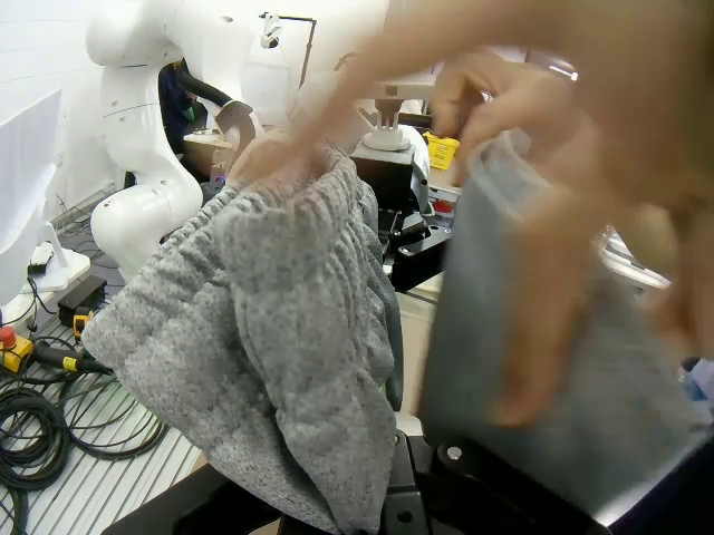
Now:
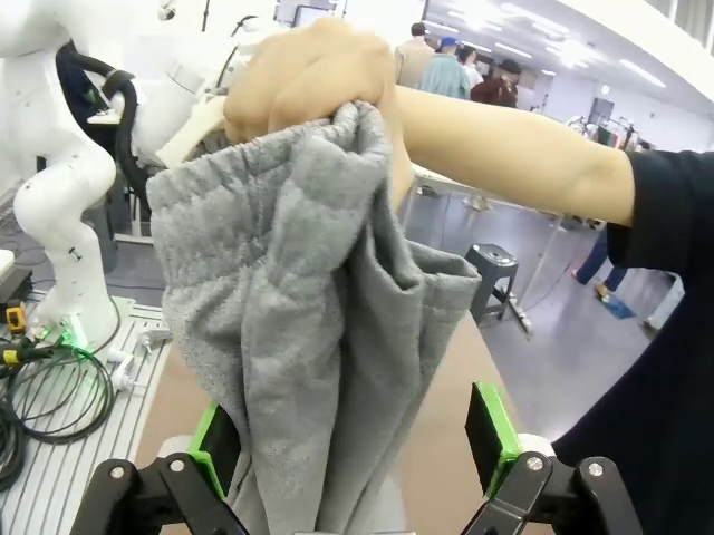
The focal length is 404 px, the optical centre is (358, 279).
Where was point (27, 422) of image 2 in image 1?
[75, 431]
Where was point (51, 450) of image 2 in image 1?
[94, 463]
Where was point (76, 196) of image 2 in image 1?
[156, 221]
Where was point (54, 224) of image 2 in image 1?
[131, 244]
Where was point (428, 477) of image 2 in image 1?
out of view
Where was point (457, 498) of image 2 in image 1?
out of view
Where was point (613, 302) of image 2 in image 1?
[687, 381]
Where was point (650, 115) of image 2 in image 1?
out of view
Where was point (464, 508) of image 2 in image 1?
out of view
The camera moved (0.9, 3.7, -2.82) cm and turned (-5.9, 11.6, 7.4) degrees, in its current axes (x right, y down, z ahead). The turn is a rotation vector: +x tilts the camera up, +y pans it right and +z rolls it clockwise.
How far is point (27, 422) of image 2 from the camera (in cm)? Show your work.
Match in image 1: (75, 431)
Lens distortion: too large to triangulate
Depth ~ 52.3 cm
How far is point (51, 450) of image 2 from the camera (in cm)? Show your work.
Match in image 1: (94, 463)
Lens distortion: too large to triangulate
Depth ~ 50.5 cm
